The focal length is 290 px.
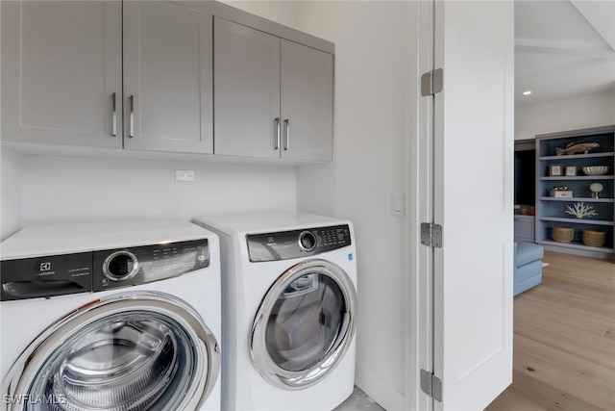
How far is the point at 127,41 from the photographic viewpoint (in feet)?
4.11

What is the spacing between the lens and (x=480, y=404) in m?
1.51

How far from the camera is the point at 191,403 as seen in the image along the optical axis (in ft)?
3.51

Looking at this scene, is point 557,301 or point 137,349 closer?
point 137,349

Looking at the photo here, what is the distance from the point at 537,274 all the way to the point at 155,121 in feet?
13.6

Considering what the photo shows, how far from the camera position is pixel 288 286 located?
1.32 m

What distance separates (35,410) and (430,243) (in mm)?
1486

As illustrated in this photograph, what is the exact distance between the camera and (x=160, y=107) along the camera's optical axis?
1.34m

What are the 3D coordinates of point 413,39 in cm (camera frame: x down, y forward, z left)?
(-76, 132, -49)

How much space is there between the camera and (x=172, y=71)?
1.36 metres

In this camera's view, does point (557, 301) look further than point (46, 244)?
Yes

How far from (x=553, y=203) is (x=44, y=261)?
7.14 meters

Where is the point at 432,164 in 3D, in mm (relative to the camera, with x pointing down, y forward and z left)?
(-185, 1295, -563)

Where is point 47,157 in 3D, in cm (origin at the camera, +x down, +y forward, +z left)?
(-24, 145, 130)

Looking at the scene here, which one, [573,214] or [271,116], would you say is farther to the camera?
[573,214]

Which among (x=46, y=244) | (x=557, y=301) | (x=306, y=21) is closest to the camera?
(x=46, y=244)

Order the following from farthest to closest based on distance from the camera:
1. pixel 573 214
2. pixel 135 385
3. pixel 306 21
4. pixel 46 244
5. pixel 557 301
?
pixel 573 214
pixel 557 301
pixel 306 21
pixel 135 385
pixel 46 244

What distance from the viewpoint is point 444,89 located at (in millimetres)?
1250

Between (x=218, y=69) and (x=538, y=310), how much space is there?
341 cm

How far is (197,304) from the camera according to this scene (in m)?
1.07

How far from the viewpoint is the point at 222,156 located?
62.0 inches

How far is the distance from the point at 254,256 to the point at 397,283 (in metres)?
0.76

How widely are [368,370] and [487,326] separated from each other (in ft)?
2.27
